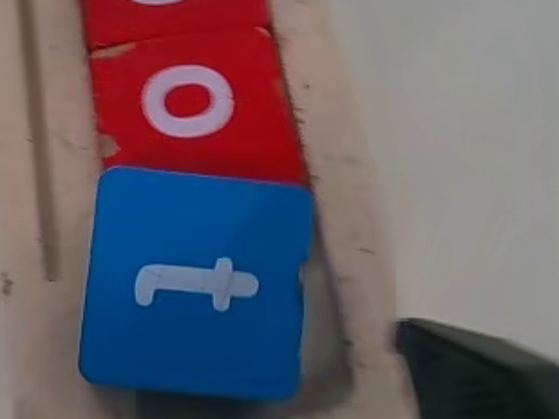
Judging by depth only, is pixel (x=210, y=159) nearer to the viewer than pixel (x=474, y=403)?
A. Yes B. No
B. No
What depth does the camera see pixel (x=368, y=73) at?
A. 22 cm B. 14 cm C. 36 cm D. 56 cm
B. 14 cm
Please tell me the depth of pixel (x=42, y=336) as seen from the camera.
A. 11 cm B. 32 cm C. 19 cm
A. 11 cm
